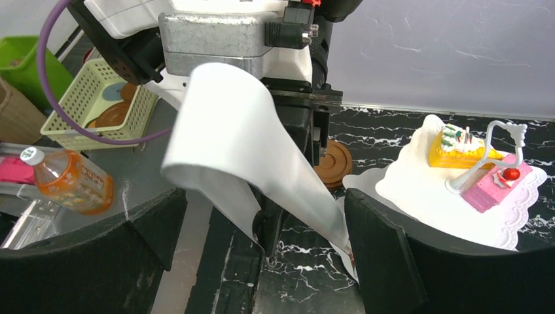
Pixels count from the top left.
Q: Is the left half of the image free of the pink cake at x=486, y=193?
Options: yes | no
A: yes
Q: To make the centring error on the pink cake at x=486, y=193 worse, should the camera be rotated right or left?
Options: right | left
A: left
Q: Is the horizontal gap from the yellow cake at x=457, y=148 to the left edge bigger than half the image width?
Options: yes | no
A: yes
